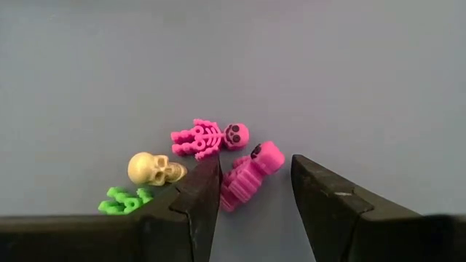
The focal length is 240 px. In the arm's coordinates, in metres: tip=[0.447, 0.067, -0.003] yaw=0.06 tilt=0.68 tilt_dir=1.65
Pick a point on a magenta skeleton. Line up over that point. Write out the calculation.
Magenta skeleton: pixel (250, 175)
Where the gripper would land: (253, 171)
Offset right in the picture: about -0.002 m
Offset up in the picture: about -0.003 m
Picture right, in the arm's axes = (cos(yaw), sin(yaw)) = (cos(0.06), sin(0.06)) = (0.998, 0.060)
Picture up, in the arm's axes = (-sin(yaw), cos(yaw)) = (-0.060, 0.998)
Move = offset right * picture right + offset up * picture up = -0.002 * (0.998, 0.060) + (-0.003) * (-0.060, 0.998) = (-0.002, -0.003) m
Goal = tip + move = (0.447, 0.067) + (-0.002, -0.003) = (0.445, 0.064) m
Length of the move = sqrt((-0.002)^2 + (-0.003)^2) = 0.004 m
Lined up before moving (within 0.02 m)? 0.004 < 0.02, so yes
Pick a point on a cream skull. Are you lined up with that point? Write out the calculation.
Cream skull: pixel (155, 169)
Where the gripper would land: (253, 171)
Offset right in the picture: about -0.041 m
Offset up in the picture: about -0.002 m
Picture right, in the arm's axes = (cos(yaw), sin(yaw)) = (cos(0.06), sin(0.06)) = (0.998, 0.060)
Picture up, in the arm's axes = (-sin(yaw), cos(yaw)) = (-0.060, 0.998)
Move = offset right * picture right + offset up * picture up = -0.041 * (0.998, 0.060) + (-0.002) * (-0.060, 0.998) = (-0.041, -0.004) m
Goal = tip + move = (0.447, 0.067) + (-0.041, -0.004) = (0.406, 0.063) m
Length of the move = sqrt((-0.041)^2 + (-0.004)^2) = 0.041 m
Lined up (within 0.02 m)? 0.041 >= 0.02, so no
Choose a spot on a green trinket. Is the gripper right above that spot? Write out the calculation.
Green trinket: pixel (125, 201)
Where the gripper would land: (253, 171)
Offset right in the picture: about -0.054 m
Offset up in the picture: about -0.014 m
Picture right, in the arm's axes = (cos(yaw), sin(yaw)) = (cos(0.06), sin(0.06)) = (0.998, 0.060)
Picture up, in the arm's axes = (-sin(yaw), cos(yaw)) = (-0.060, 0.998)
Move = offset right * picture right + offset up * picture up = -0.054 * (0.998, 0.060) + (-0.014) * (-0.060, 0.998) = (-0.053, -0.017) m
Goal = tip + move = (0.447, 0.067) + (-0.053, -0.017) = (0.394, 0.050) m
Length of the move = sqrt((-0.053)^2 + (-0.017)^2) = 0.056 m
Lined up (within 0.02 m)? 0.056 >= 0.02, so no
